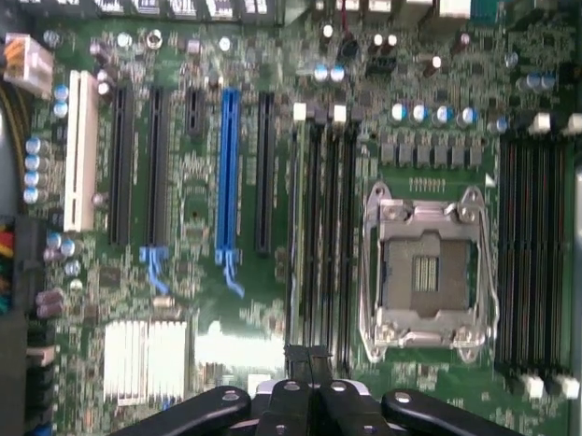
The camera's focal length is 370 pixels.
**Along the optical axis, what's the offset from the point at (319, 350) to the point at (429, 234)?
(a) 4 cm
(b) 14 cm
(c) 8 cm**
(c)

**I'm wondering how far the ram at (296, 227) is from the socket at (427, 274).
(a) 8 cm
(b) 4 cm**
(a)

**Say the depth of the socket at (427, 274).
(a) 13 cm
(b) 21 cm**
(b)

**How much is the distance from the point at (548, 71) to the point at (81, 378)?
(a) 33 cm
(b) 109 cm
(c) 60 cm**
(a)

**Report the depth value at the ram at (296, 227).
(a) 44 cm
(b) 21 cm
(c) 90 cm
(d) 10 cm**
(b)

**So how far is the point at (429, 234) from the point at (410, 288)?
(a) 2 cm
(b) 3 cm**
(b)

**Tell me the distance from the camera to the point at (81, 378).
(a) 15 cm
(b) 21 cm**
(b)

